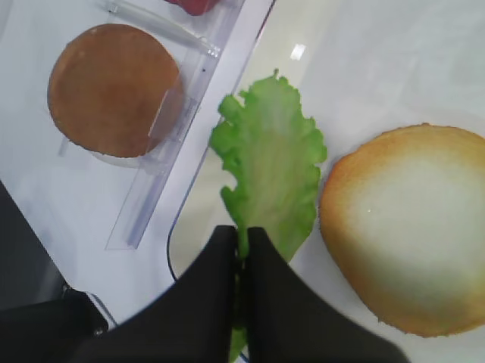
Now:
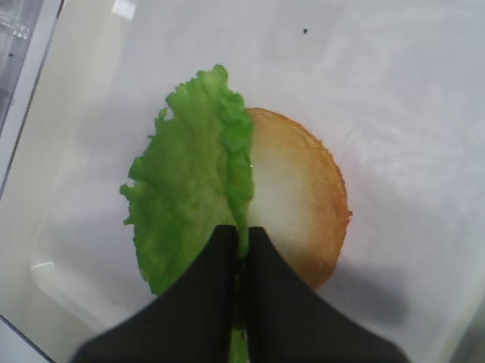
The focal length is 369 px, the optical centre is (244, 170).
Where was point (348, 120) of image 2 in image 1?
out of view
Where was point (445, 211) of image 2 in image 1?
out of view
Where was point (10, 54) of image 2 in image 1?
[203, 70]
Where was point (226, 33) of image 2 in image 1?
[416, 54]
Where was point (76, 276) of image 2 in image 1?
hidden
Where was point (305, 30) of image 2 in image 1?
out of view
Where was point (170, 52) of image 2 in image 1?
[353, 71]
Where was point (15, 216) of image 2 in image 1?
[199, 204]
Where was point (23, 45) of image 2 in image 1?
[213, 63]
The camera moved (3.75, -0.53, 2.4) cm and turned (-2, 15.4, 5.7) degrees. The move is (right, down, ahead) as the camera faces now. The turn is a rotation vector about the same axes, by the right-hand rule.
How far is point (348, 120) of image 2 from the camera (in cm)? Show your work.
Same point in image 1: out of view, so can't triangulate
Estimated depth ≈ 16.2 cm
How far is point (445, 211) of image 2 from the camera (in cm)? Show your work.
Same point in image 1: out of view, so can't triangulate
Estimated depth ≈ 14.8 cm
